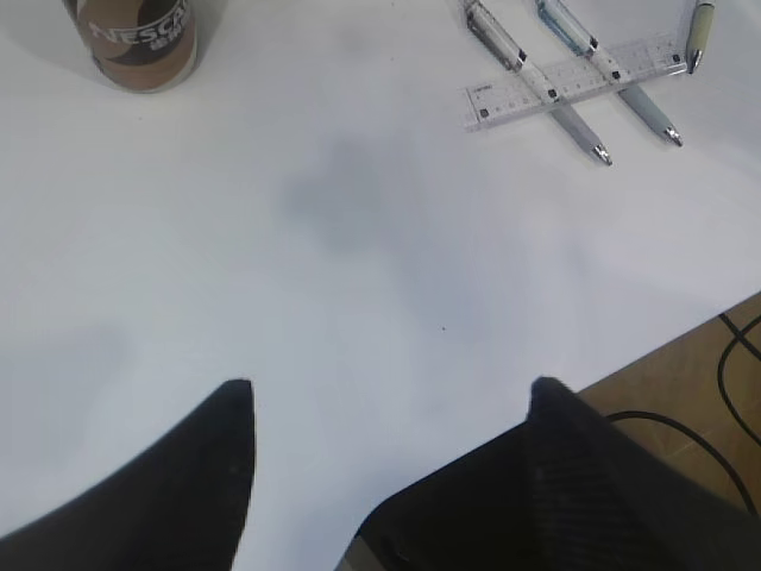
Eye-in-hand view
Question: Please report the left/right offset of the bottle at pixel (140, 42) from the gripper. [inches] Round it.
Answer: Looks like 5 in to the left.

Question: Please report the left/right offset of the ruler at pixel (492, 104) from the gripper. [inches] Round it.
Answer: Looks like 3 in to the right.

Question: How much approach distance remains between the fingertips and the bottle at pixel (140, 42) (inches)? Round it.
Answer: Around 8 in forward.

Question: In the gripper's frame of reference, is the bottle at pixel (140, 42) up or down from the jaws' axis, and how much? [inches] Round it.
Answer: The gripper should go 3 in up.

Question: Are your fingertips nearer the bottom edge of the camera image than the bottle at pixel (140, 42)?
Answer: Yes.

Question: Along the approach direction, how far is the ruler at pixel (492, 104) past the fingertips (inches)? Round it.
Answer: Close to 11 in.

